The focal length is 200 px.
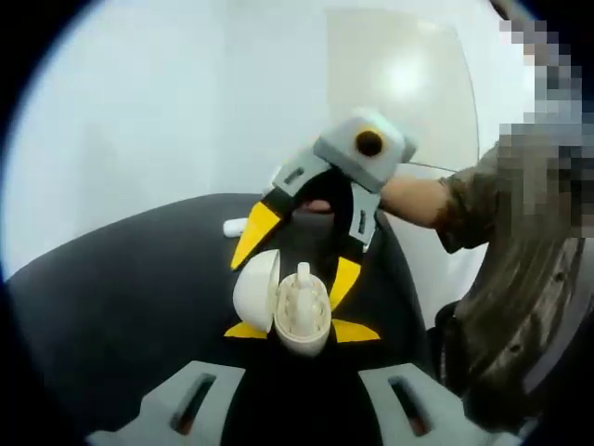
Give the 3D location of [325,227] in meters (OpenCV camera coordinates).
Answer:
(0.038, -0.003, 0.338)

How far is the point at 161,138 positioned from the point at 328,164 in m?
0.660

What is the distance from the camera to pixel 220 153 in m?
0.769

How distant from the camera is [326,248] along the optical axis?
0.251 m

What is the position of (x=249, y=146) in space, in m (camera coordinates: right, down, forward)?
(-0.218, -0.333, 0.725)

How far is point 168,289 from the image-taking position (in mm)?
149

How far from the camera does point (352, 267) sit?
0.140 metres

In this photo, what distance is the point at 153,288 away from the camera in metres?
0.146

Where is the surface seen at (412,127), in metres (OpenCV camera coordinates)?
(0.376, -0.347, 0.534)

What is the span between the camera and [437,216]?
269 mm

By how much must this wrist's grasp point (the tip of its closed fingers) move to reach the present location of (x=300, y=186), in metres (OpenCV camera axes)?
(0.000, -0.084, 0.029)

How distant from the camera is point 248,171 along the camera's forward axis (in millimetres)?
761

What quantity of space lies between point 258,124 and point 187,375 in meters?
0.803

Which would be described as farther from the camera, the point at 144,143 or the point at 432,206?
the point at 144,143

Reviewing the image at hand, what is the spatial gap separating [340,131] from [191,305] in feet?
0.616

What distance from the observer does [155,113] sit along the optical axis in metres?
0.434

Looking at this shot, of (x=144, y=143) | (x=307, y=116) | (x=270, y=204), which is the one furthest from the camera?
(x=307, y=116)

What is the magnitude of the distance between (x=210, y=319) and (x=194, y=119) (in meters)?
0.801

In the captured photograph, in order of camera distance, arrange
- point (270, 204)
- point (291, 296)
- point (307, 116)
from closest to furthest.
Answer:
point (291, 296)
point (270, 204)
point (307, 116)

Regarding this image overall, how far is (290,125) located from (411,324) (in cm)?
71.3

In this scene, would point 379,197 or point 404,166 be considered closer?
point 379,197

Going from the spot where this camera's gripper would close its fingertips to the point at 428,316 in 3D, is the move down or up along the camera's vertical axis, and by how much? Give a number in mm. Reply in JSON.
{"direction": "down", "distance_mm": 349}

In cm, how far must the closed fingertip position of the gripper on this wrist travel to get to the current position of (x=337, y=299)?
2.6

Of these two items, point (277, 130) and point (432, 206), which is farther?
point (277, 130)

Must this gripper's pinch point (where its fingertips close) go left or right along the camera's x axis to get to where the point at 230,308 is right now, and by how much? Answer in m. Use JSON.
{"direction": "left", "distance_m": 0.054}

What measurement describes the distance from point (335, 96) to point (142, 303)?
0.748 meters

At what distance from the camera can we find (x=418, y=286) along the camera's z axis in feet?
2.234
